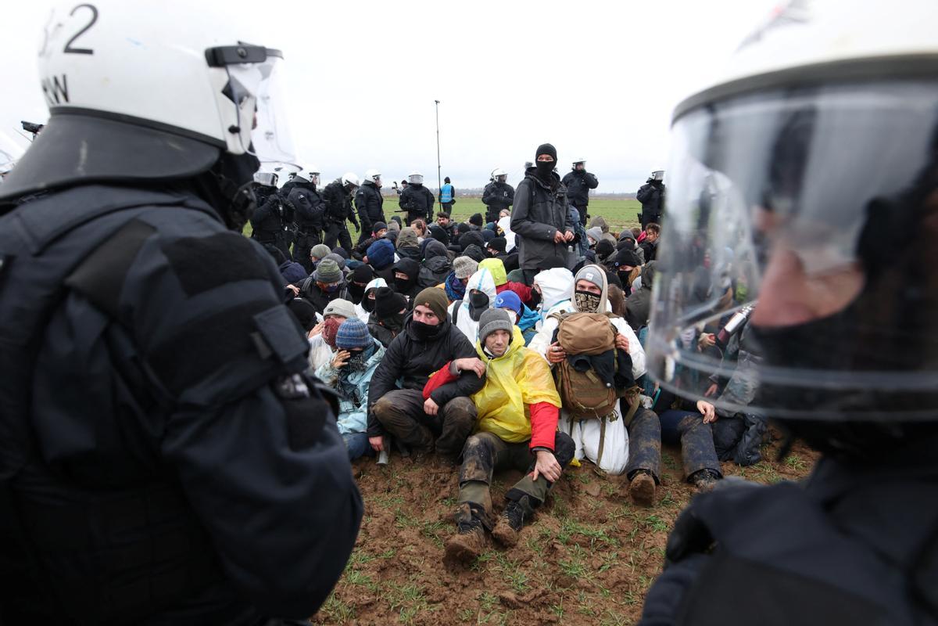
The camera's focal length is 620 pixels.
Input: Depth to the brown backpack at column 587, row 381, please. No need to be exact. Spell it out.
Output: Two hundred ninety-two centimetres
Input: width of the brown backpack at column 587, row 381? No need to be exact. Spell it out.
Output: Thirty-one centimetres
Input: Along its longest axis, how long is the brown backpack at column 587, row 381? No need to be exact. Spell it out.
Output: Fifty-one centimetres
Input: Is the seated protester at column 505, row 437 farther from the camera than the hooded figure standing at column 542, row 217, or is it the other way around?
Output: The hooded figure standing
